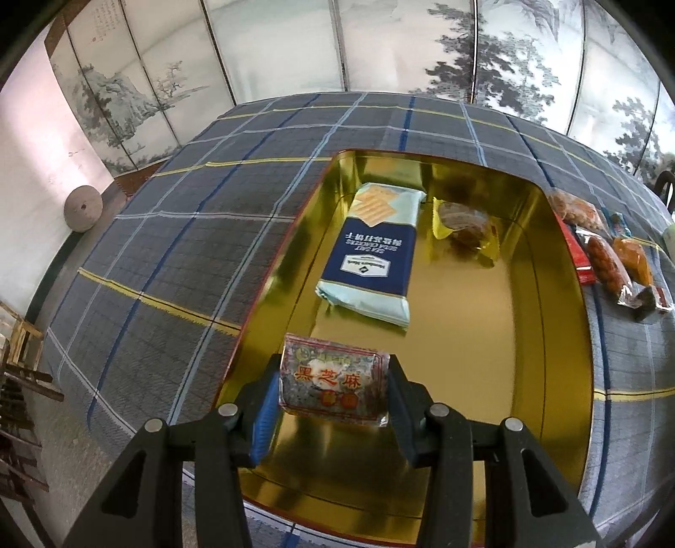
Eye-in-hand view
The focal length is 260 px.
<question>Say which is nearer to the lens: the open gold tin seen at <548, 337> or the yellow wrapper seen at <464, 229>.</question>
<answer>The open gold tin.</answer>
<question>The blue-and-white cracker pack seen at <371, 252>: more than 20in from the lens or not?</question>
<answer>No.</answer>
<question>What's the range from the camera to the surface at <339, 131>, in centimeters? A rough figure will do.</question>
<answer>About 32cm.</answer>
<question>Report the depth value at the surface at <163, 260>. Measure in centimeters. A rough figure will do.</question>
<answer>About 22cm.</answer>
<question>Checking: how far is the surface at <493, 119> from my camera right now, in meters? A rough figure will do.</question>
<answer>About 0.34m.</answer>
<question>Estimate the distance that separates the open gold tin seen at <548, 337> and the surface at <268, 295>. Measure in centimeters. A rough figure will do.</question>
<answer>About 18cm.</answer>
